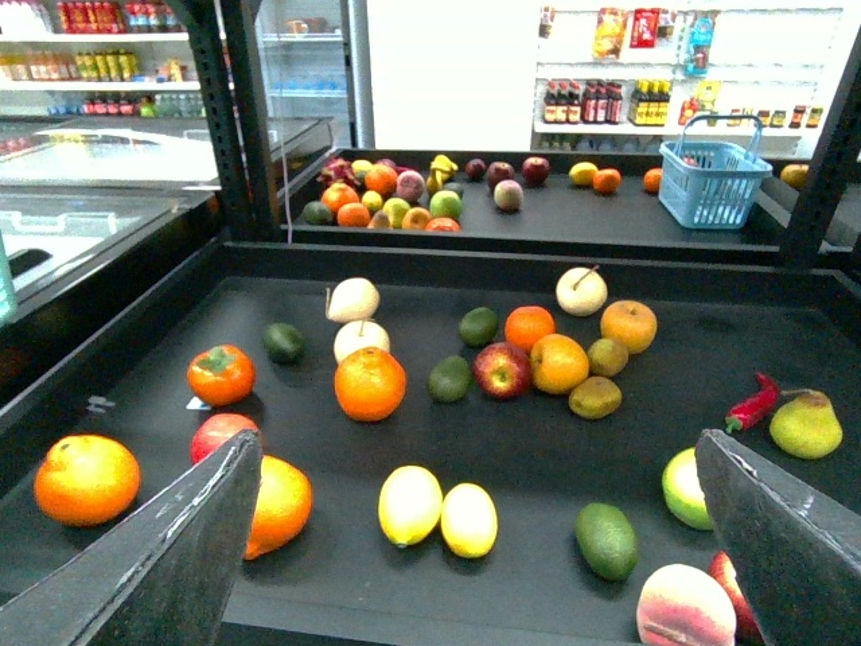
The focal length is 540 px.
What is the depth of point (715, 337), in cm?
88.6
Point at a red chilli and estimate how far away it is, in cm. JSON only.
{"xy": [751, 405], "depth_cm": 69.9}
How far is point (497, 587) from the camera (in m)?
0.518
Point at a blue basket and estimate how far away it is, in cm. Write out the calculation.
Location: (713, 181)
Edge pixels: (661, 170), (770, 173)
Apparent size = √((770 − 661)² + (173 − 170)²) = 109 px
True size ≈ 26.9 cm
Depth = focal length × true size / apparent size = 540 × 26.9 / 109 = 133.3 cm
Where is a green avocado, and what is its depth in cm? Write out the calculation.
Location: (607, 540)
Edge pixels: (581, 555), (634, 528)
Apparent size = √((634 − 581)² + (555 − 528)²) = 59 px
True size ≈ 5.8 cm
Depth = focal length × true size / apparent size = 540 × 5.8 / 59 = 53.1 cm
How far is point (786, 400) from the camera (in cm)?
72.4
